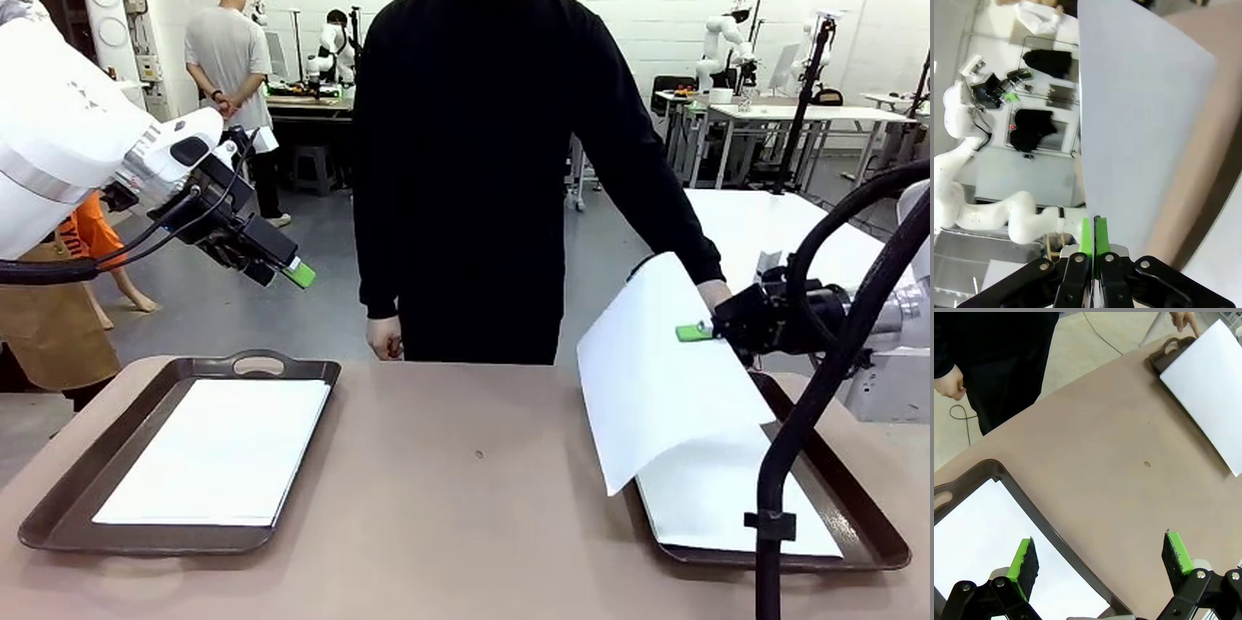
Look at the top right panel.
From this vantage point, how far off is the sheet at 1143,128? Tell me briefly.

It's about 14.6 centimeters away.

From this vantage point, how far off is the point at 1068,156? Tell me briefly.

It's about 517.4 centimeters away.

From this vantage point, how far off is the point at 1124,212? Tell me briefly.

It's about 15.7 centimeters away.

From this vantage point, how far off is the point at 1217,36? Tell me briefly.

It's about 27.2 centimeters away.

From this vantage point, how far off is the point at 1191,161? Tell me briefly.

It's about 31.0 centimeters away.

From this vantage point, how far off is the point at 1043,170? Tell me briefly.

It's about 512.8 centimeters away.

